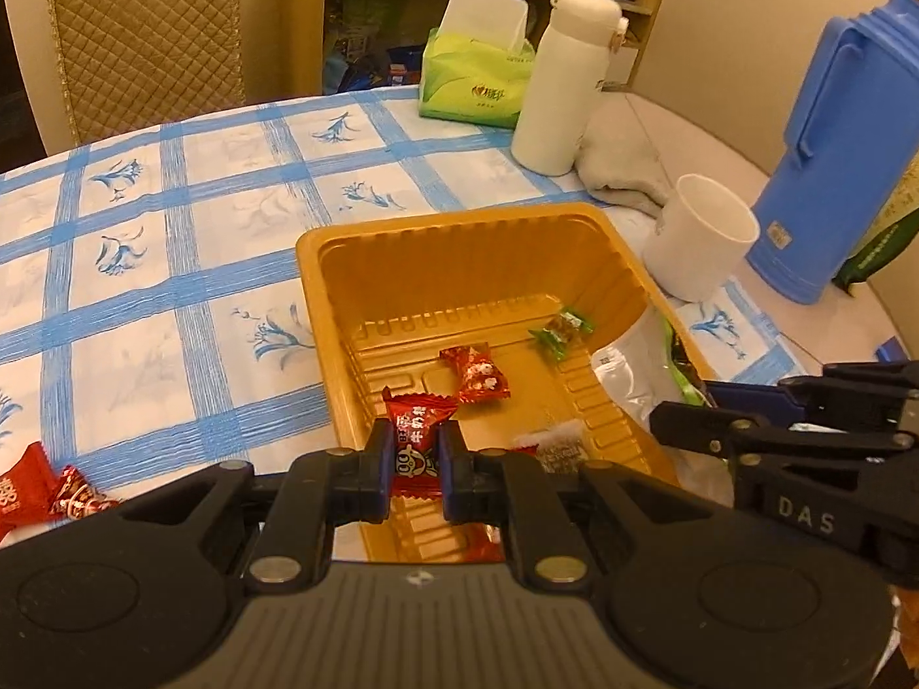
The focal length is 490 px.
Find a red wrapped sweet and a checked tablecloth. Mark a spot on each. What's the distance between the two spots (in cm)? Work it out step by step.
Red wrapped sweet: at (477, 374), depth ~ 28.9 cm
Checked tablecloth: at (123, 290), depth ~ 31.8 cm
Difference across the image ~ 26.1 cm
Depth difference = 31.8 - 28.9 = 2.9 cm
Total distance = sqrt(difference across the image**2 + depth difference**2) = sqrt(26.1**2 + 2.9**2) = 26.3 cm
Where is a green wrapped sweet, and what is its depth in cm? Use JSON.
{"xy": [563, 329], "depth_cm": 33.0}
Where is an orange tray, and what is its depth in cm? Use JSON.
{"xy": [325, 302], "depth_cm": 25.1}
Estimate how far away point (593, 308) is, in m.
0.33
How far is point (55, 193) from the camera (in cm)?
37.7
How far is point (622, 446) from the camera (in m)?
0.29
